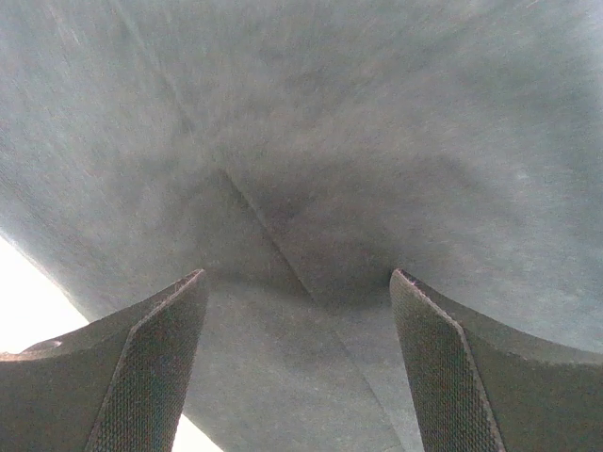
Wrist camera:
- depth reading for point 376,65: 0.118 meters
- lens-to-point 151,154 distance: 0.139 meters
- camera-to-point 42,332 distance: 0.189 meters
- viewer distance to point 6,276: 0.173 meters
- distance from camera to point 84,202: 0.151 meters
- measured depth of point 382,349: 0.174 meters
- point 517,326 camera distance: 0.161 meters
